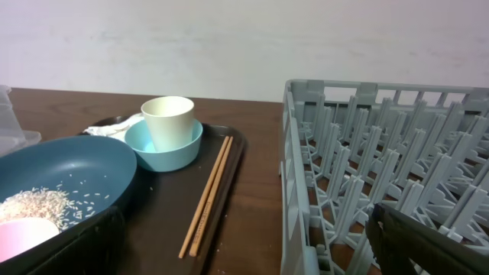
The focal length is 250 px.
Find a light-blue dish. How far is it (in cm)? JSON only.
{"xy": [157, 161], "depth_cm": 35.2}
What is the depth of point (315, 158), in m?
0.406
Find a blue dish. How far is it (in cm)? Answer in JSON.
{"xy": [85, 163], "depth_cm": 36.2}
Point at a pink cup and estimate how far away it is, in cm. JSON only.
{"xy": [24, 232], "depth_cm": 19.7}
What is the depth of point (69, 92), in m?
0.659
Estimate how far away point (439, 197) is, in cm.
31.4
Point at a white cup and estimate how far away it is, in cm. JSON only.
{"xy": [176, 121], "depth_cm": 34.6}
